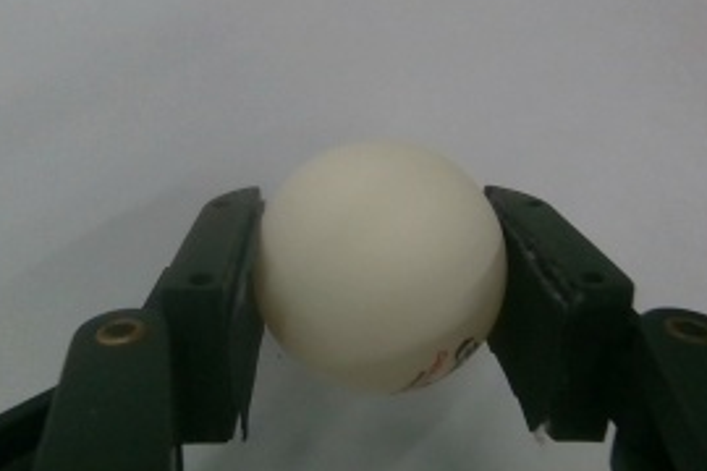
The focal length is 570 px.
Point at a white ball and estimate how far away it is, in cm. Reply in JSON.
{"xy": [380, 265], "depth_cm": 7.3}
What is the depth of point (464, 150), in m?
0.15
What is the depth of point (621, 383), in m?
0.07
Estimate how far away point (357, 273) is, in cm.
7.4
